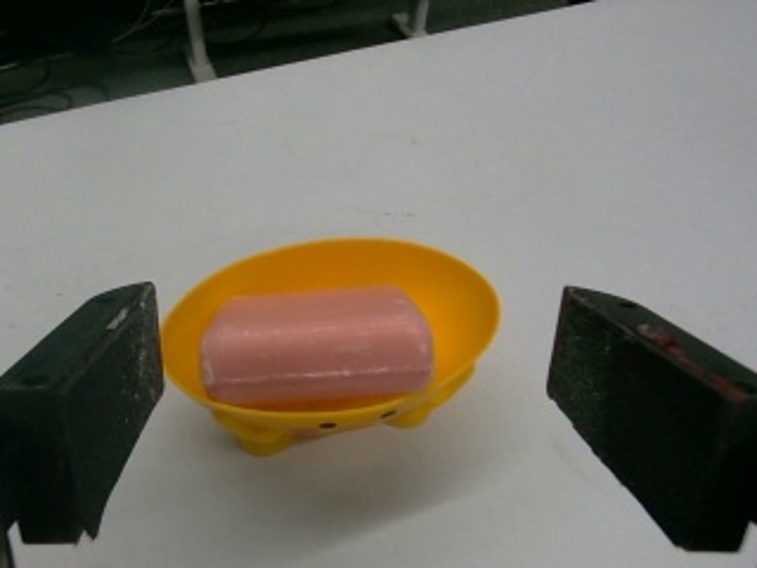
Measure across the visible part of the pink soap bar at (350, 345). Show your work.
True size ≈ 7.4 cm
Endpoints: (203, 356), (431, 340)
Apparent size = √((431 - 203)² + (356 - 340)²) = 229 px
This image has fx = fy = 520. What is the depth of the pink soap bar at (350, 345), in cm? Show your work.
Depth = focal length × true size / apparent size = 520 × 7.4 / 229 = 16.8 cm
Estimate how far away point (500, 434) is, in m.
0.220
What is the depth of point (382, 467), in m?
0.212
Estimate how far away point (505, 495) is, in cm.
20.5
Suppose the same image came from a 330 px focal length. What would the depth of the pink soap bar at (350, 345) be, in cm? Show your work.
Depth = focal length × true size / apparent size = 330 × 7.4 / 229 = 10.7 cm
